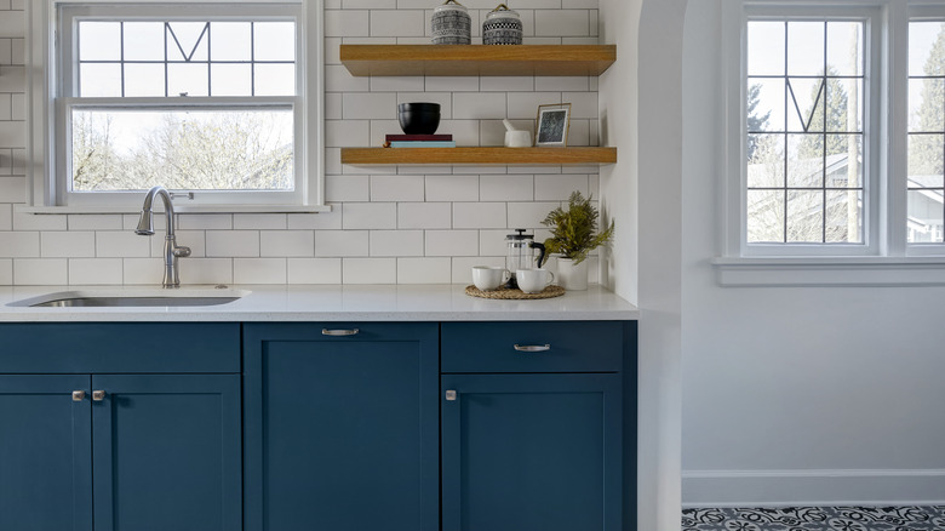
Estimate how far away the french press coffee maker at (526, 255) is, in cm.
268.8
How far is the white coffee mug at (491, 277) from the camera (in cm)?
255.9
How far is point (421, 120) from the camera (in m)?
2.63
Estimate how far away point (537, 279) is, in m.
2.50
